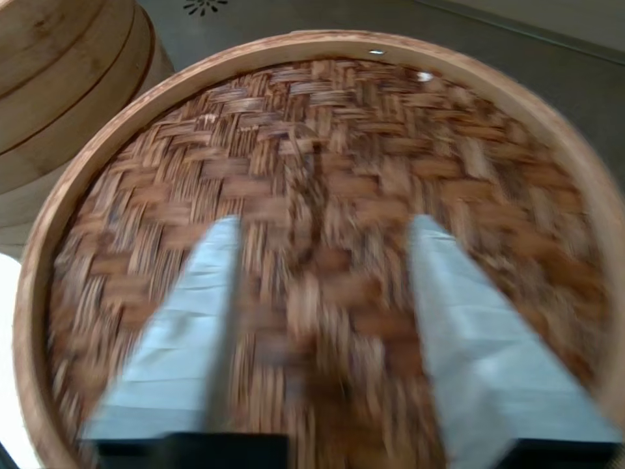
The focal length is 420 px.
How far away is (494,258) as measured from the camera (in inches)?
7.00

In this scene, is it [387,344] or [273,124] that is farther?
[273,124]

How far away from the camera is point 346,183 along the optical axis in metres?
0.20

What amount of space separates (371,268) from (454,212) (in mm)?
46

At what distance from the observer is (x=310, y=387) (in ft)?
0.52

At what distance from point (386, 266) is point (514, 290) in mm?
51

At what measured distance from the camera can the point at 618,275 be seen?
0.17 m

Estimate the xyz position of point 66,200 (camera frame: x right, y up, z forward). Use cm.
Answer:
(-13.4, 1.9, 21.9)

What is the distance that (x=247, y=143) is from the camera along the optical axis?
0.22 meters

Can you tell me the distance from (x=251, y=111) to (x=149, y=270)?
0.11 metres

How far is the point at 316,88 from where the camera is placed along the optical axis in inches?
9.49

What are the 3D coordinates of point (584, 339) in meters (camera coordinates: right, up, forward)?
(0.104, -0.040, 0.164)

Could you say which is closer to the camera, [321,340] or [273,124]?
[321,340]

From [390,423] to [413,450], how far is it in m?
0.01

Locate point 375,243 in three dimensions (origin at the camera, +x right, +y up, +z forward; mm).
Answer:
(27, -4, 183)

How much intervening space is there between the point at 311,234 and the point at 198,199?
6.3 centimetres

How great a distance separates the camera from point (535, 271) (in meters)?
0.18

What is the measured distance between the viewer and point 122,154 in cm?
23.6

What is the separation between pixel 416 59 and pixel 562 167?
0.10m

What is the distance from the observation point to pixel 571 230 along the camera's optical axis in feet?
0.61

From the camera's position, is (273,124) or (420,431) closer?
(420,431)
